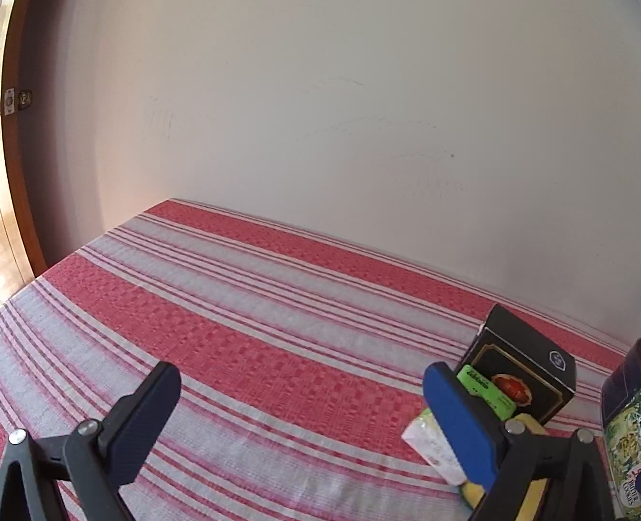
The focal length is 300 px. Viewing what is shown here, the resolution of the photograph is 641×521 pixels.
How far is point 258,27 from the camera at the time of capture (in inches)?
10.25

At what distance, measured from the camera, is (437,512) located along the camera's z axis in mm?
110

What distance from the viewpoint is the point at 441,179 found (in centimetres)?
29.9

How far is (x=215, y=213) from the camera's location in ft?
1.246

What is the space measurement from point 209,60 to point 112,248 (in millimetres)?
259

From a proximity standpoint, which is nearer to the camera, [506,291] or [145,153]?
[506,291]

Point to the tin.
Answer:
(625,427)

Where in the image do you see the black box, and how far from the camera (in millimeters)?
(525, 365), 147 millimeters

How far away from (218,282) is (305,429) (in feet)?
0.509

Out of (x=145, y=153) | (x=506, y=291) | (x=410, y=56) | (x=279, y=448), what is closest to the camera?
(x=279, y=448)

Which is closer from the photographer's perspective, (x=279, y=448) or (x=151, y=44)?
(x=279, y=448)

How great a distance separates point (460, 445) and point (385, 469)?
0.087 m

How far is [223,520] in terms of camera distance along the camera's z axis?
0.313ft

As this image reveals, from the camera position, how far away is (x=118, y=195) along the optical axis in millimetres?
437

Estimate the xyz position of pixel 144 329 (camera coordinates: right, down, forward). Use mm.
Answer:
(-134, 51, 192)

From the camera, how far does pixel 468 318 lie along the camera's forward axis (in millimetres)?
274

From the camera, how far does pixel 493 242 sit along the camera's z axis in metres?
0.313

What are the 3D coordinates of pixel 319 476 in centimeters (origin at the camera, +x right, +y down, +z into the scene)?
(0.1, 11.4, 12.8)

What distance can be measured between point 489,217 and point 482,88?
14.7 cm

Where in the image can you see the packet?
[484,391]
